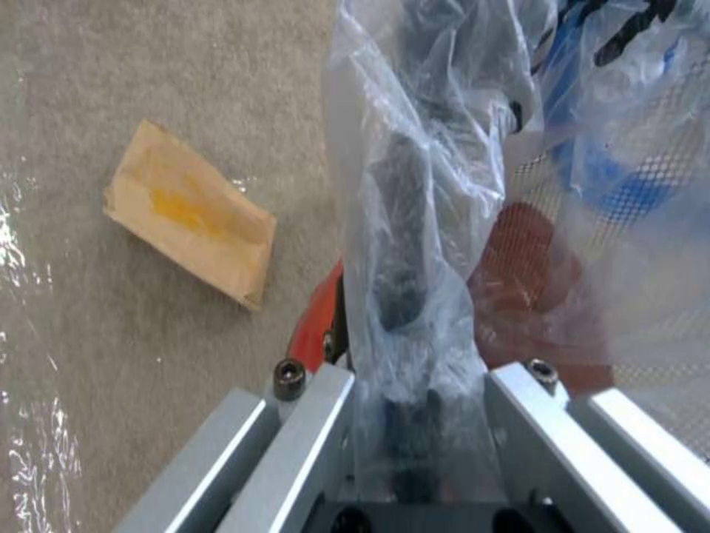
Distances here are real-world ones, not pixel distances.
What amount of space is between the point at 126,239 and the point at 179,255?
0.089 m

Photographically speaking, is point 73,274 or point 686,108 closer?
point 686,108

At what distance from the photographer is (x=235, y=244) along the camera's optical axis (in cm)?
35.2

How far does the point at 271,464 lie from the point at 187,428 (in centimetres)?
32.9

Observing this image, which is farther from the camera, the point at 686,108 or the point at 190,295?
the point at 190,295

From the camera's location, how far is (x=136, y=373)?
1.113ft

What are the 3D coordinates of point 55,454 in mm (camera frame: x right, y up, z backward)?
(-249, -118, -299)

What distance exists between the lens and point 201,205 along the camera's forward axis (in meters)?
0.340

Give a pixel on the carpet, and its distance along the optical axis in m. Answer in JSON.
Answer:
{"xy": [89, 89], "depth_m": 0.402}

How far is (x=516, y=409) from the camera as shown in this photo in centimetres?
7.8

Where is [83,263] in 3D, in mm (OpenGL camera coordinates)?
(-262, 1, -348)

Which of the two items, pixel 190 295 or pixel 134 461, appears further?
pixel 190 295

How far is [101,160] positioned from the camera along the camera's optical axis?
38.4cm

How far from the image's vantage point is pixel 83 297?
1.113 ft

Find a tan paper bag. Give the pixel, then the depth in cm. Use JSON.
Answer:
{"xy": [190, 214], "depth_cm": 33.8}

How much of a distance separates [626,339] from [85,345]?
41.7 centimetres

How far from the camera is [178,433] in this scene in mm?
343

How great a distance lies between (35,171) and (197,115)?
168 mm

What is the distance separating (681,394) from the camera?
0.185 meters
